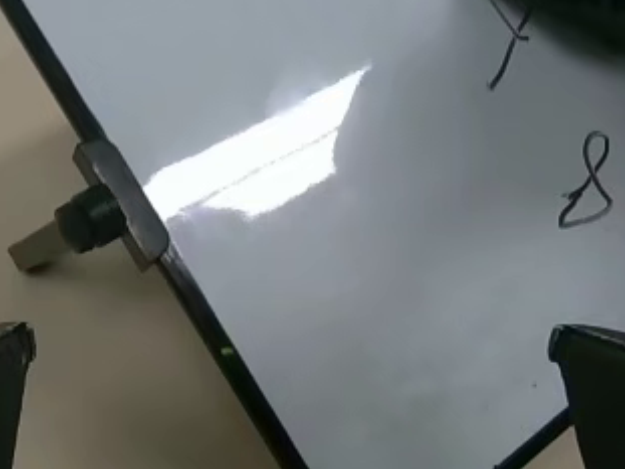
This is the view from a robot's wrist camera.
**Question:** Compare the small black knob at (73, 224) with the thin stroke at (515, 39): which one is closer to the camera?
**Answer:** The small black knob.

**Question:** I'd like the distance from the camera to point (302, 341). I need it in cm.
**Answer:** 19.7 cm.

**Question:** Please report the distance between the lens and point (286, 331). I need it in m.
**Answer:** 0.196 m.

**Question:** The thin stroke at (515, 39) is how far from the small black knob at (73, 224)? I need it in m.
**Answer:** 0.147 m.

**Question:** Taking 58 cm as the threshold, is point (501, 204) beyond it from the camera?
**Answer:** No.

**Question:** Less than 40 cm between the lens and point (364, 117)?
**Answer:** Yes.

